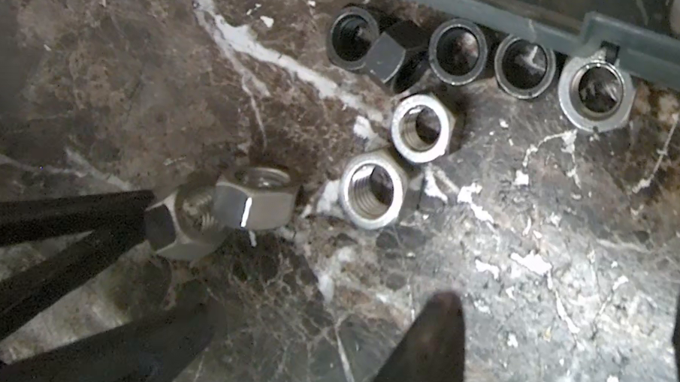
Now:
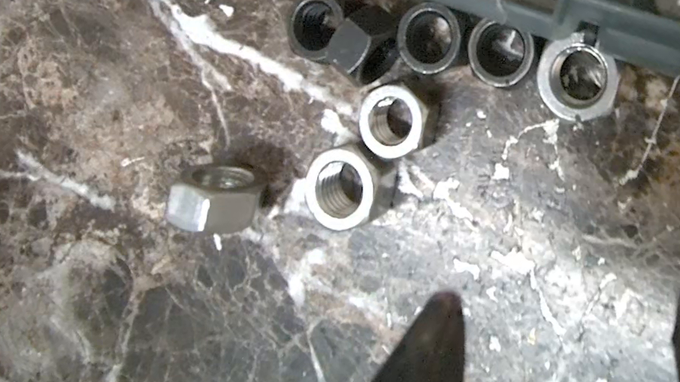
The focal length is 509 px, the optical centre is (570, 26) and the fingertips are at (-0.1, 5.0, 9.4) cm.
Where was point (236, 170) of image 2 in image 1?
[273, 171]
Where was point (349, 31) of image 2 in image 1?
[386, 44]
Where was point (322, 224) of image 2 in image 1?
[353, 223]
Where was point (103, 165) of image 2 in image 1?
[146, 164]
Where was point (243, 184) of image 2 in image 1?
[279, 184]
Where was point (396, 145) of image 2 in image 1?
[424, 151]
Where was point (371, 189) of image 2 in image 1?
[401, 191]
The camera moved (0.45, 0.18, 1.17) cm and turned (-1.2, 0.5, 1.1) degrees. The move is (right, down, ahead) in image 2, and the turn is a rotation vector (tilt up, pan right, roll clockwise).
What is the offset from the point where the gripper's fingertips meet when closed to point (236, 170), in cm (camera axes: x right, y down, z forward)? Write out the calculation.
Match in image 1: (273, 171)
Lens distortion: small
With the camera's turn undone = (273, 171) rotated by (1.2, -0.5, -1.1) degrees = (272, 166)
Shift in x = 272 − 236 = 36 px
Pixels from centre = 272 − 570 = -298 px
Depth = (focal length × move right − pixels from centre × move ahead) / shift = (509 × 0.45 − (-298) × 1.17) / 36 = (229.05 − (-348.66)) / 36 = 577.71 / 36 = 16.0 cm
Right of the camera ≈ -10.5 cm
Down from the camera ≈ 4.3 cm
From the fingertips = (right, down, depth) − fingertips = (-10.5, 4.3, 16.0) − (-0.1, 5.0, 9.4) = (-10.4, -0.7, 6.6) cm
Between the fingers? no
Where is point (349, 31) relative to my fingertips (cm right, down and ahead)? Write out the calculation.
Match in image 1: (386, 44)
Lens distortion: small
With the camera's turn undone = (386, 44) rotated by (1.2, -0.5, -1.1) degrees = (381, 37)
Shift in x = 381 − 349 = 32 px
Pixels from centre = 381 − 570 = -189 px
Depth = (focal length × move right − pixels from centre × move ahead) / shift = (509 × 0.45 − (-189) × 1.17) / 32 = (229.05 − (-221.13)) / 32 = 450.18 / 32 = 14.1 cm
Right of the camera = (x − centre x) × depth / focal length = (349 − 570) × 14.1 / 509 = -6.1 cm
Down from the camera = (y − centre y) × depth / focal length = (31 − 26) × 14.1 / 509 = 0.1 cm
From the fingertips = (right, down, depth) − fingertips = (-6.1, 0.1, 14.1) − (-0.1, 5.0, 9.4) = (-6.0, -4.9, 4.7) cm
Between the fingers? no
